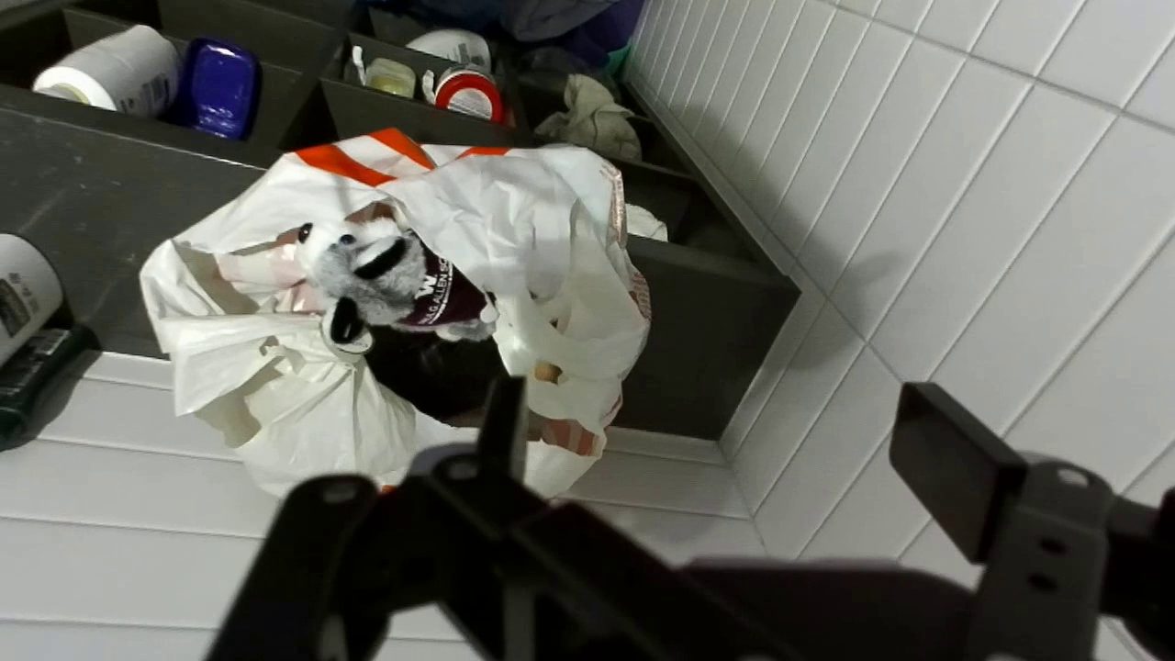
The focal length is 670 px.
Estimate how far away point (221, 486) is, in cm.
52.9
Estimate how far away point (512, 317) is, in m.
0.351
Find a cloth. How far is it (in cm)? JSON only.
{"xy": [593, 127], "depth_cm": 113.4}
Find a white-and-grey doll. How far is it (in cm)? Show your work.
Position in the image: (397, 287)
Endpoints: (393, 211), (396, 327)
Size in pixels = √((396 − 393)² + (327 − 211)²) = 116 px
Physical size ≈ 7.3 cm
Distance from the camera = focal length × physical size ÷ size in pixels = 670 × 7.3 ÷ 116 = 42.2 cm
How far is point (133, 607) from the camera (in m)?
0.436
